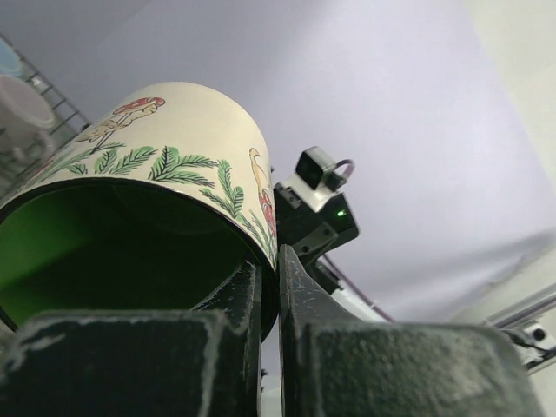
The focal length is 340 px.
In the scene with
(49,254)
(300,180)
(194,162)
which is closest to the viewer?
(194,162)

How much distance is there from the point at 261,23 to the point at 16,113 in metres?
0.503

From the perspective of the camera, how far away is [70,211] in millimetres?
143

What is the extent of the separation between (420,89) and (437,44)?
0.326ft

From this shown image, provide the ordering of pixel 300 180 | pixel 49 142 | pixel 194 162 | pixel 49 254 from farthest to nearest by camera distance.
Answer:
pixel 49 142 > pixel 300 180 > pixel 49 254 > pixel 194 162

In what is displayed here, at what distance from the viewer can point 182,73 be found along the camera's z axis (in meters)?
0.776

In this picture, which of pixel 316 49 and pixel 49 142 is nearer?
pixel 49 142

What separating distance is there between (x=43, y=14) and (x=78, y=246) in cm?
71.0

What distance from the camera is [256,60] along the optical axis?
75.4cm

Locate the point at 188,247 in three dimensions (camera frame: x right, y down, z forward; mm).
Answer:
(-48, 20, 186)

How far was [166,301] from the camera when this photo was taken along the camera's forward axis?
0.165 meters

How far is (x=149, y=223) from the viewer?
0.605 ft

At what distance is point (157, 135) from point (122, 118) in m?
0.023

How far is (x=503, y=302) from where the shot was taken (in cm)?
83.9

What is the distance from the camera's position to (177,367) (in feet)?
0.096

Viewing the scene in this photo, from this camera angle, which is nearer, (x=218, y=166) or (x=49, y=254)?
(x=218, y=166)

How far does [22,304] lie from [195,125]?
93mm

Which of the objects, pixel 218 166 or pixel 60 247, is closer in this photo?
pixel 218 166

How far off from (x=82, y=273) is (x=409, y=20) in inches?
32.03

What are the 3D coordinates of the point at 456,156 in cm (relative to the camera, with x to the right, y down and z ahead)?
(41.1, -12.4, 77.4)

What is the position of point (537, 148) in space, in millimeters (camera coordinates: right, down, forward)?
(596, -142, 771)

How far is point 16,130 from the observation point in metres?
0.514

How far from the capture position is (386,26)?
72.8 centimetres
